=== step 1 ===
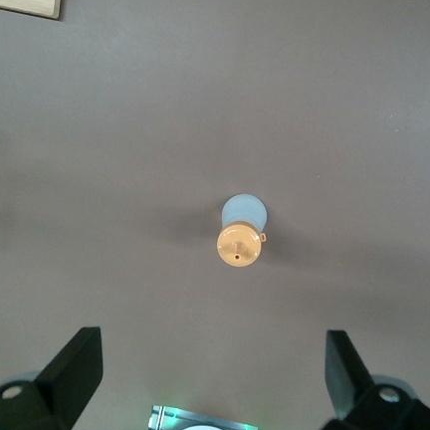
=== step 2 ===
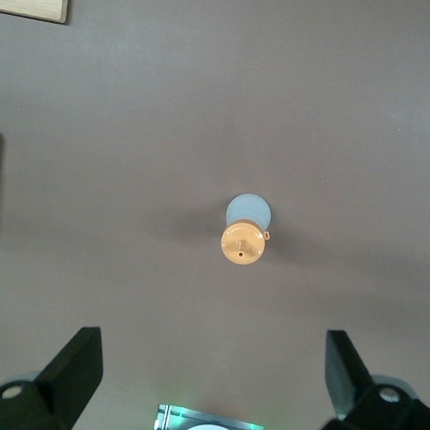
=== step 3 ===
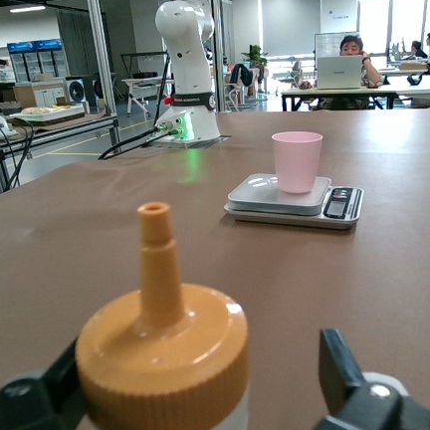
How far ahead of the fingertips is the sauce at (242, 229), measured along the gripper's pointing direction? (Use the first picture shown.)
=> 0.293 m
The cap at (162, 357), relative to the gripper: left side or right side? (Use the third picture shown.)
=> left
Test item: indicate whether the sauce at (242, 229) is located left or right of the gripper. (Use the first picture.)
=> right
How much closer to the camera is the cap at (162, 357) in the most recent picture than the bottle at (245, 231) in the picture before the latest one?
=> 0.354 m
